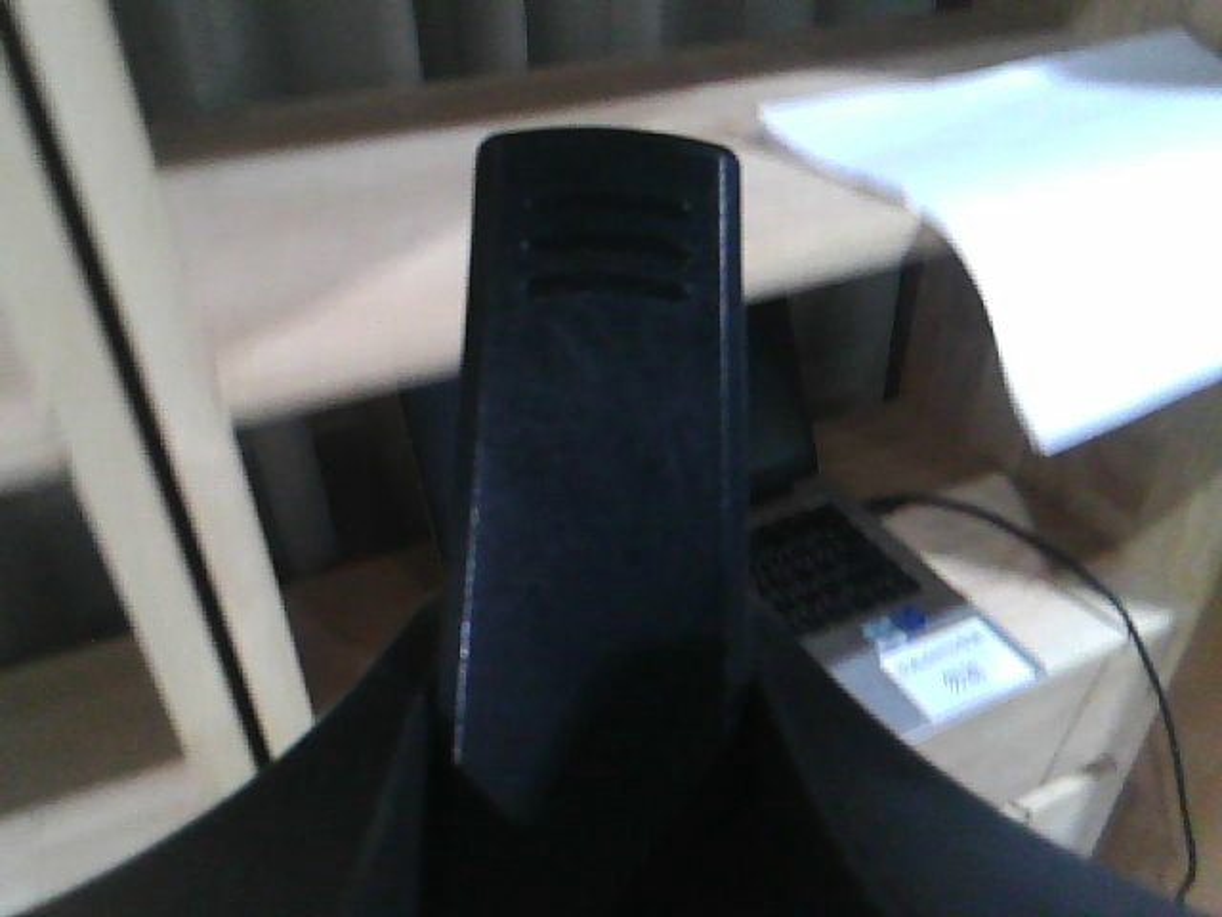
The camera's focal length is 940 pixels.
Before I do anything, I need to know how wide the paper seen at column 961, row 667 is. Report lengths in cm. Round it. Reply in plain English.
6cm, roughly.

